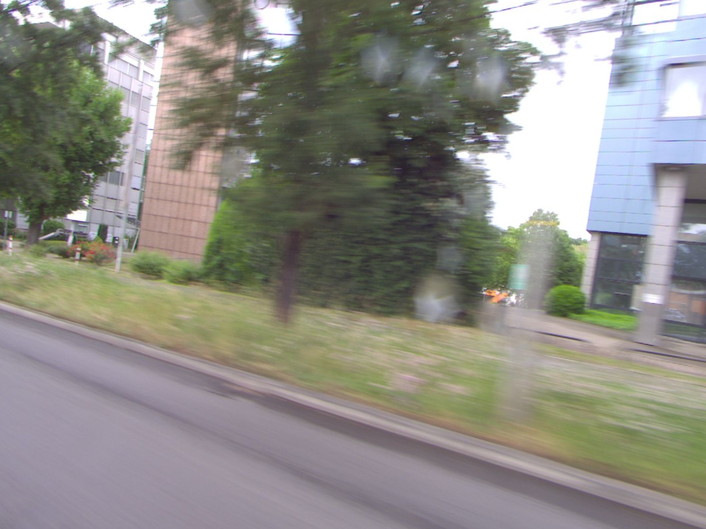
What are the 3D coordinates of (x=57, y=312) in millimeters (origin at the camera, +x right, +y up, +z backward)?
(-5418, -856, -8732)

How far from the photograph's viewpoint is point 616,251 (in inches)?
1528

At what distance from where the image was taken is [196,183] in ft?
118

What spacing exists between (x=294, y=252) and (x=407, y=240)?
6.02 m

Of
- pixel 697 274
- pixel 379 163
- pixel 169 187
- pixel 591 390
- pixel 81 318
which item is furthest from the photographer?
pixel 169 187

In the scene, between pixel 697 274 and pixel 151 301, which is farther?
pixel 697 274

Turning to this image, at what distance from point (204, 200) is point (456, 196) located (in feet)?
88.6

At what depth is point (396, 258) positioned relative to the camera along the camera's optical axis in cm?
1330

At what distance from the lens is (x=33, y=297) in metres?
9.74

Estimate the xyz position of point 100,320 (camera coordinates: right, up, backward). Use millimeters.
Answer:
(-4349, -939, -8170)

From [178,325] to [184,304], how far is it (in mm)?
645

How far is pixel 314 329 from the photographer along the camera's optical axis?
6900 mm

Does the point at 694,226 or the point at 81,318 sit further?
the point at 694,226

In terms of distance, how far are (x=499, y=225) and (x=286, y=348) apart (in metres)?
8.88

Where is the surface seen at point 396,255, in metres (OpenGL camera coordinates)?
(1.25, 0.24, -13.19)

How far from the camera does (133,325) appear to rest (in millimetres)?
7849

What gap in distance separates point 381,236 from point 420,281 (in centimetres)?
163

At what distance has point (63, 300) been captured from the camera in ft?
29.8

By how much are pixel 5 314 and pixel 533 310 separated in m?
9.57

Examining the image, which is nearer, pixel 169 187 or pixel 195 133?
pixel 195 133

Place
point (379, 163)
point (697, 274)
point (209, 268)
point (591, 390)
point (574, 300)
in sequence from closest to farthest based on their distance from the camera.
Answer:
point (591, 390), point (379, 163), point (209, 268), point (697, 274), point (574, 300)

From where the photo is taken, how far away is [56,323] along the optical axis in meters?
8.34

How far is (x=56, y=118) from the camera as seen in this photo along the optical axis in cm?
1397
